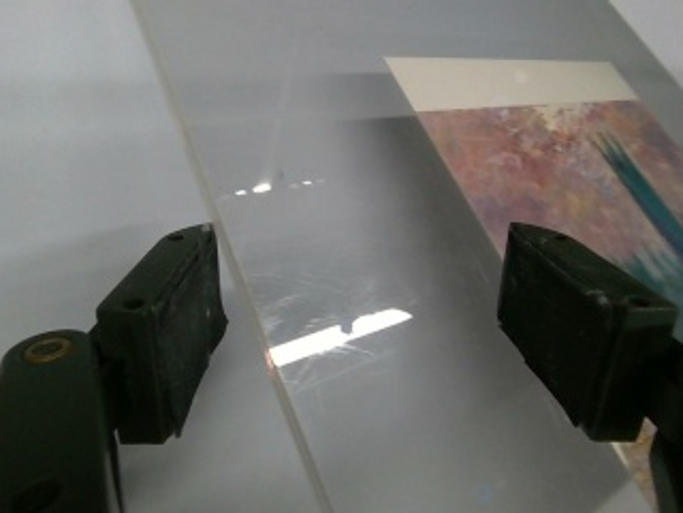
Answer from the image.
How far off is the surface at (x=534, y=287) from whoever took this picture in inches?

roughly 3.4 in

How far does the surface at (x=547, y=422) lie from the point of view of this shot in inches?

roughly 5.6 in

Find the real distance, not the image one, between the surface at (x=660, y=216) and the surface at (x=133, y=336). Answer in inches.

roughly 6.7 in

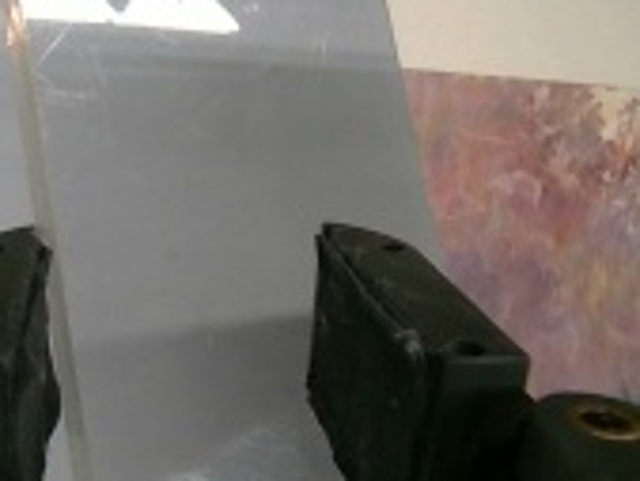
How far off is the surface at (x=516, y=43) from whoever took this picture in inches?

roughly 6.7 in

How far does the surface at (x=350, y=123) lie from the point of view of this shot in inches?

roughly 5.4 in

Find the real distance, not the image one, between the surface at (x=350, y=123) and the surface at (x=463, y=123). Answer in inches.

roughly 1.0 in

